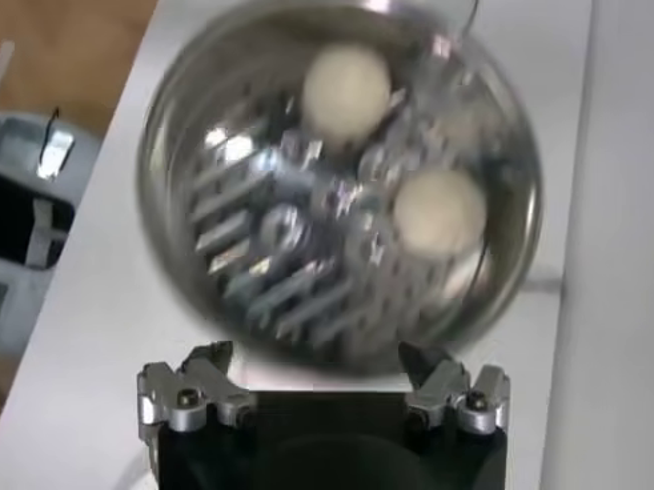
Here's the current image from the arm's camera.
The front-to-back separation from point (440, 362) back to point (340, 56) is 0.175 meters.
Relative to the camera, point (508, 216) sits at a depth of 0.355 meters.
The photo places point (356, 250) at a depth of 0.382 meters.
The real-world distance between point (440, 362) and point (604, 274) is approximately 0.425 meters.
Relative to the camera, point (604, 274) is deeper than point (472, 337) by 0.196 meters.
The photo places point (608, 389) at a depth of 0.472 meters.
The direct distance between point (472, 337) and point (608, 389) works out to 0.249 meters.
